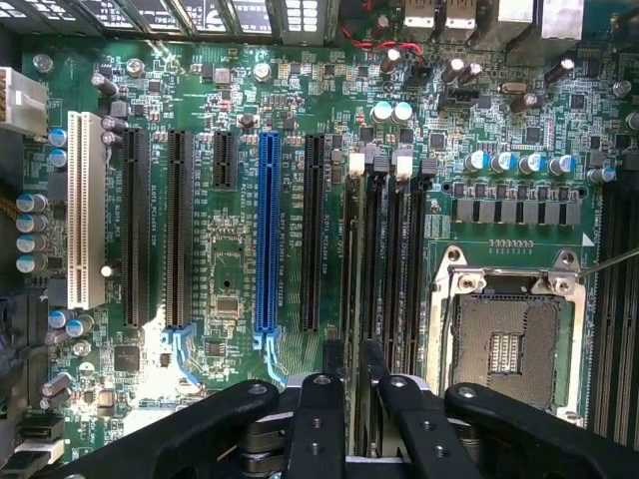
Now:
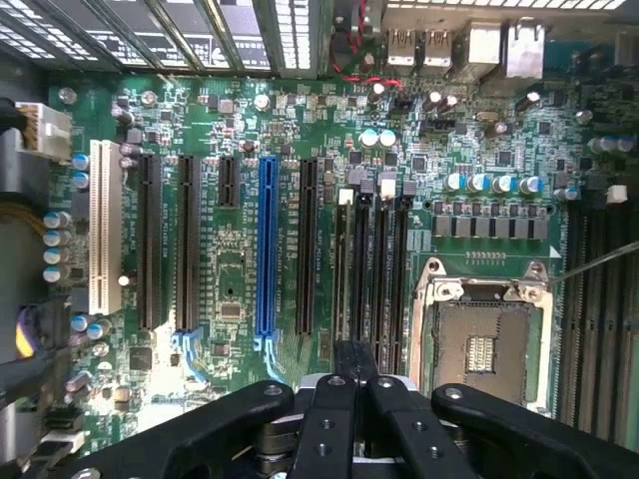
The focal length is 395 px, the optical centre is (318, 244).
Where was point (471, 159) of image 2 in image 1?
[496, 136]
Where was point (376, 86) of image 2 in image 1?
[391, 52]
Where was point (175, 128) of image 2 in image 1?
[164, 100]
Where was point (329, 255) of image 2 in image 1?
[338, 244]
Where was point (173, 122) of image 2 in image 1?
[162, 93]
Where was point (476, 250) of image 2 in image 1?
[501, 238]
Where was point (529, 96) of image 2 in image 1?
[562, 63]
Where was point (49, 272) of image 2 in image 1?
[22, 262]
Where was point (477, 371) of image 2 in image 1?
[501, 372]
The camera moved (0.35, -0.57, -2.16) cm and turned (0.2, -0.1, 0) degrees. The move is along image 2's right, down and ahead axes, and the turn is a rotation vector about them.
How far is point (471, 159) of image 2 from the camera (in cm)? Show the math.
Same point in image 1: (496, 136)
Lens distortion: small
Corrected for the turn = (496, 136) rotated by (-0.2, 0.1, 0) degrees = (497, 137)
Parallax in x = 497 - 471 = 26 px
Pixels from centre = 497 - 318 = 179 px
Depth = (focal length × move right - pixels from centre × move ahead) / parallax = (395 × 0.35 - 179 × (-2.16)) / 26 = (138.25 - (-386.64)) / 26 = 524.89 / 26 = 20.2 cm
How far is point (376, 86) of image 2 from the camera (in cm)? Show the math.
Same point in image 1: (391, 52)
Lens distortion: small
Corrected for the turn = (391, 52) rotated by (-0.2, 0.1, 0) degrees = (392, 54)
Parallax in y = 54 - 86 = -32 px
Pixels from centre = 54 - 244 = -190 px
Depth = (focal length × move down - pixels from centre × move ahead) / parallax = (395 × (-0.57) - (-190) × (-2.16)) / (-32) = (-225.15 - 410.4) / (-32) = -635.55 / (-32) = 19.9 cm
